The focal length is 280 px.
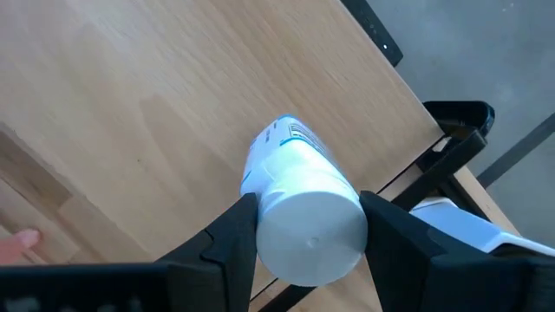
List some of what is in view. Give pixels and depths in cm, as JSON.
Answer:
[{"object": "shelf", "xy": [130, 103], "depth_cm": 16.3}, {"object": "white bottle", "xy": [298, 204], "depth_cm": 8.4}]

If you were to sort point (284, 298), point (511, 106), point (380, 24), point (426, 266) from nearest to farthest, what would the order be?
1. point (426, 266)
2. point (284, 298)
3. point (380, 24)
4. point (511, 106)

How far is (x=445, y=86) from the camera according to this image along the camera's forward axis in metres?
1.177

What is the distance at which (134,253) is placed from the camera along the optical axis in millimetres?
335

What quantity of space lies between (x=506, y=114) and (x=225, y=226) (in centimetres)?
151.8

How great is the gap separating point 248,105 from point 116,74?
0.077m

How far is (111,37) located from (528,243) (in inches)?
12.37

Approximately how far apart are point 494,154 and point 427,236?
1485mm

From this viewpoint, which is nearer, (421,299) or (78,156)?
(421,299)

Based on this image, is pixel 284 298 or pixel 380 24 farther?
pixel 380 24

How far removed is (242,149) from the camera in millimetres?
171

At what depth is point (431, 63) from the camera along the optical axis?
1.157 m

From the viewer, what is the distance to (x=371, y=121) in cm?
17.5

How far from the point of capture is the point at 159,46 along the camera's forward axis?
0.518ft

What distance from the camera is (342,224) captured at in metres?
0.088

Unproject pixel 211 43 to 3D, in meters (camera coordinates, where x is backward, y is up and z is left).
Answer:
(-0.160, 0.064, 0.041)

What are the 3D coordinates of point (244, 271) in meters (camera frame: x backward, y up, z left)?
(-0.081, -0.034, 0.011)

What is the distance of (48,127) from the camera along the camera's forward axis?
0.164 metres
